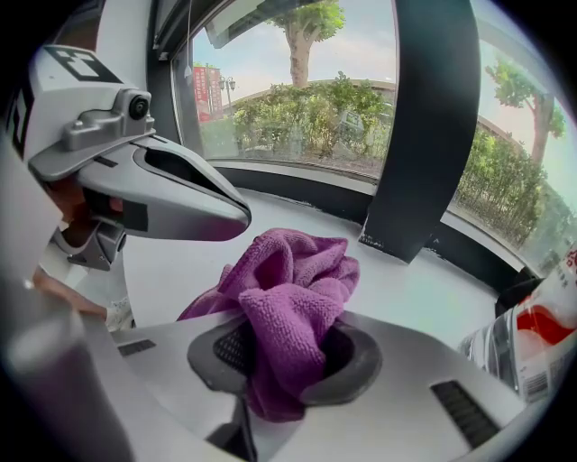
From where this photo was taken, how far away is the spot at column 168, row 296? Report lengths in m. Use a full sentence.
From where the picture was taken, the spot at column 168, row 296 is about 0.120 meters away.

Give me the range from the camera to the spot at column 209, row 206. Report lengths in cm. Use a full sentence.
Relative to the camera, the spot at column 209, row 206 sits at a depth of 6.8 centimeters.

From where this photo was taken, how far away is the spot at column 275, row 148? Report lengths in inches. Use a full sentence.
The depth of the spot at column 275, row 148 is 12.2 inches.

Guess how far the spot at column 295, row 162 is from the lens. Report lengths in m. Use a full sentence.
The range from the camera to the spot at column 295, row 162 is 0.297 meters.

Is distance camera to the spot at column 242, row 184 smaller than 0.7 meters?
yep

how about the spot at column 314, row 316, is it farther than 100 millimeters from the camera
nope

